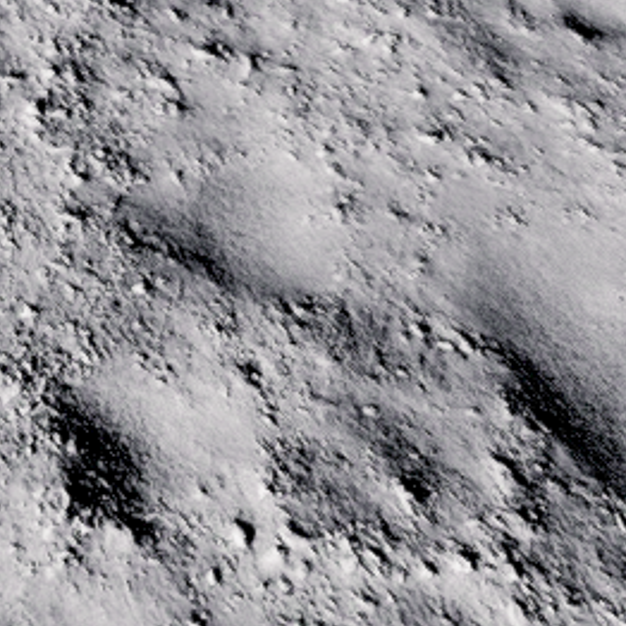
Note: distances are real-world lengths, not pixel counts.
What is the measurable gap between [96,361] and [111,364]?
6 cm

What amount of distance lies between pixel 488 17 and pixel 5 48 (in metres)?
2.90

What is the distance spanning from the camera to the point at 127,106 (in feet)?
13.4

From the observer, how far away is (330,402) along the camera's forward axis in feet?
10.7

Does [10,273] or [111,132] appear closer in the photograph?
[10,273]

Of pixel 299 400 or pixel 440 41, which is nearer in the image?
pixel 299 400

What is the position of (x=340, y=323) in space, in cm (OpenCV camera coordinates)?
(9, 6, 352)

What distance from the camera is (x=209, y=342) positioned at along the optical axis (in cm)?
330

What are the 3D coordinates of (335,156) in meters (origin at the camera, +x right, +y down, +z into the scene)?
(0.07, -0.78, 4.17)

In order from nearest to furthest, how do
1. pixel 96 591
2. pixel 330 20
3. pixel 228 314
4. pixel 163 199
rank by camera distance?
pixel 96 591 → pixel 228 314 → pixel 163 199 → pixel 330 20

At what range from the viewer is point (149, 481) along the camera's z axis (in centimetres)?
285

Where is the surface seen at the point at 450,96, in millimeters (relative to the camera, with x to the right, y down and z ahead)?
(684, -1156, 4643)

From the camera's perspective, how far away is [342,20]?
4890 millimetres

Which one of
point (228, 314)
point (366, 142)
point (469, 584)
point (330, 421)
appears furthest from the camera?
point (366, 142)

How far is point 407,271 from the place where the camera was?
12.5 ft

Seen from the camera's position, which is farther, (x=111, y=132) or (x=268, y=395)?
(x=111, y=132)

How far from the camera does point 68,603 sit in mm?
2480

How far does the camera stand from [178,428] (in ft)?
9.88

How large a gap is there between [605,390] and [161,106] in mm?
2543

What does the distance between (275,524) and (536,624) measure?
3.22 ft

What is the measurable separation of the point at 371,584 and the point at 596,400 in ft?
4.45

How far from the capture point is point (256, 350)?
3.33 meters

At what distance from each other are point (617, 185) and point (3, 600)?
365 cm
